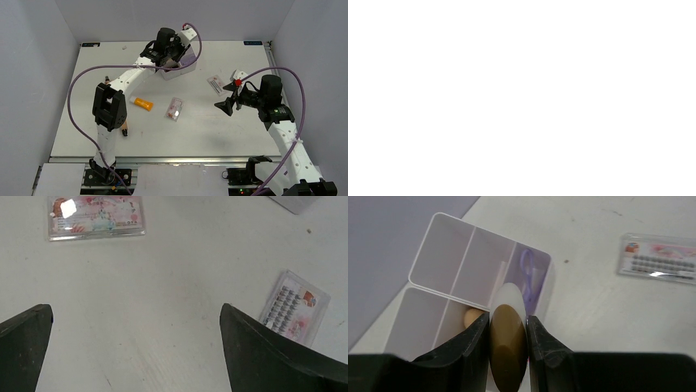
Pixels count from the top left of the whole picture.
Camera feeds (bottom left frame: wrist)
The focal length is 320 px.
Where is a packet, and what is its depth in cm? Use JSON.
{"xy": [295, 307], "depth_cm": 38.8}
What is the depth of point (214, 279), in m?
0.390
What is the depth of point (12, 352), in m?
0.110
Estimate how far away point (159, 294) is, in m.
0.376
